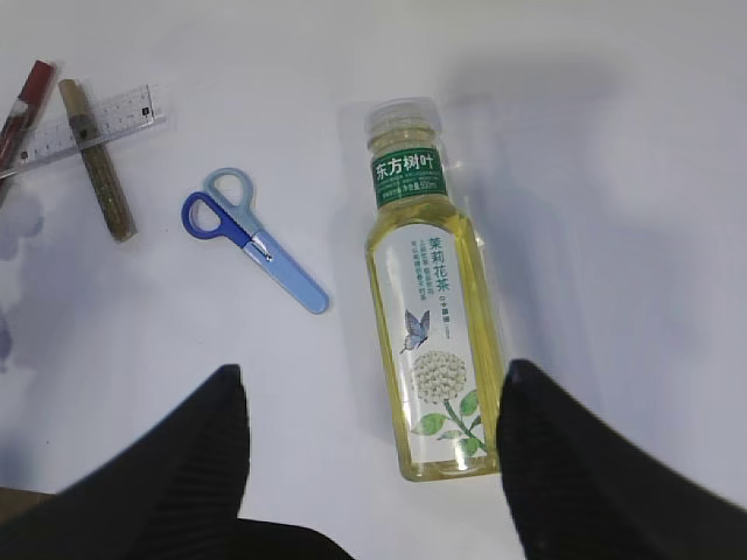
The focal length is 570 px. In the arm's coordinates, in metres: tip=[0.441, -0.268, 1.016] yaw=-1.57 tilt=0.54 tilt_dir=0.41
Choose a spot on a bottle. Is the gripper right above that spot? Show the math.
Bottle: at (431, 330)
Where the gripper would land: (442, 331)
Offset right in the picture ≈ -0.006 m
Offset up in the picture ≈ 0.000 m
Picture right, in the arm's axes = (cos(yaw), sin(yaw)) = (cos(-1.57), sin(-1.57)) = (0.001, -1.000)
Picture up, in the arm's axes = (-sin(yaw), cos(yaw)) = (1.000, 0.001)
Move = offset right × picture right + offset up × picture up = -0.006 × (0.001, -1.000) + 0.000 × (1.000, 0.001) = (0.000, 0.006) m
Target = tip + move = (0.441, -0.268) + (0.000, 0.006) = (0.441, -0.262) m
Length of the move = √(0.000² + 0.006²) = 0.006 m
Lined up (within 0.02 m)? 0.006 < 0.02, so yes
